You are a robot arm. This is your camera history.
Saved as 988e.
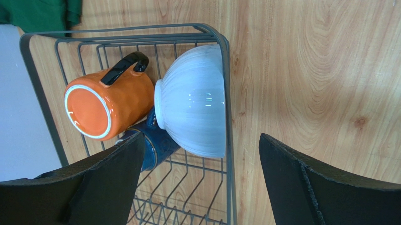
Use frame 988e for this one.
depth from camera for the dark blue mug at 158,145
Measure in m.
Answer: 0.267 metres or so.
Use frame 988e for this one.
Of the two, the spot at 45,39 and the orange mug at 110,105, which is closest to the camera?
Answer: The closer one is the orange mug at 110,105.
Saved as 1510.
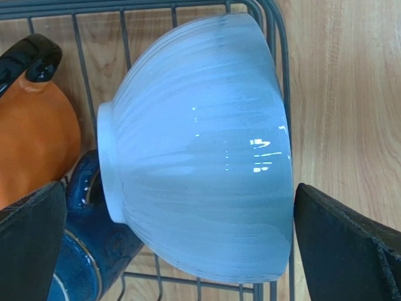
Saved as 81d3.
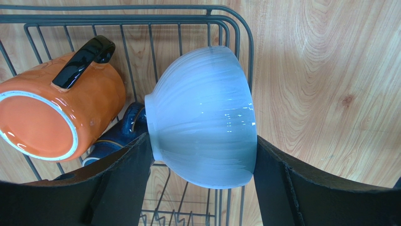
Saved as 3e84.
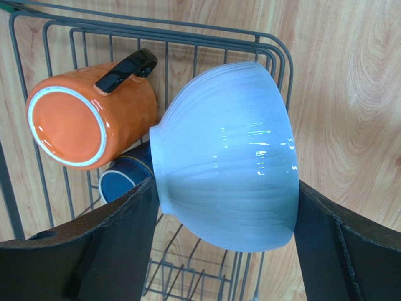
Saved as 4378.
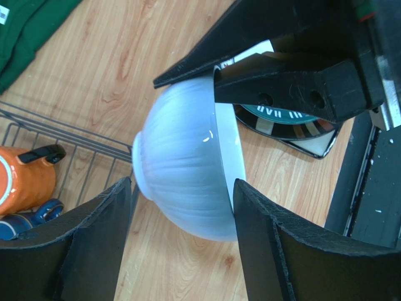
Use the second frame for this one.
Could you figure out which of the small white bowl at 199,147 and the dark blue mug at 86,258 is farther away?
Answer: Probably the dark blue mug.
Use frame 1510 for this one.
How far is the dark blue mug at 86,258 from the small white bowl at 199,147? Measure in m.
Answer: That's roughly 0.119 metres.
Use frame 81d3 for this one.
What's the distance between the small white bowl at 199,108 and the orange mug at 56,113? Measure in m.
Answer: It comes to 0.121 metres.
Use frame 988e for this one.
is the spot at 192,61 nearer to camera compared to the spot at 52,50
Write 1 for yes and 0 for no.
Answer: 1
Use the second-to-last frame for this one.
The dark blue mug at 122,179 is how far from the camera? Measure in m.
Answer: Roughly 0.250 metres from the viewpoint.
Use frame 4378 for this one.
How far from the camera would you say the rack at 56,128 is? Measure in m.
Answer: Maybe 0.404 metres.
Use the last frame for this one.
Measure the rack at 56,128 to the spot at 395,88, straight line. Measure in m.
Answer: They're about 0.420 metres apart.
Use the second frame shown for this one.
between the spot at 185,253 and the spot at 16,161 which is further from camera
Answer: My answer is the spot at 16,161.
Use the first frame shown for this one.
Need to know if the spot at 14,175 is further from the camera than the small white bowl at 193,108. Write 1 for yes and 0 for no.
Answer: 1
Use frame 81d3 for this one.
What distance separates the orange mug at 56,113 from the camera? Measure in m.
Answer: Depth: 0.161 metres.
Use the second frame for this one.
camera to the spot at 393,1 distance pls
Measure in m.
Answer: It's 0.214 metres away.
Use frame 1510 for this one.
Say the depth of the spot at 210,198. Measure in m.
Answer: Somewhere near 0.137 metres.
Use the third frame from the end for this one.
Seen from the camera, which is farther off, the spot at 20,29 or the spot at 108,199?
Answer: Probably the spot at 20,29.
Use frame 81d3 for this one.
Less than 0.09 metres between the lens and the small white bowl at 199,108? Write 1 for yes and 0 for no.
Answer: 0
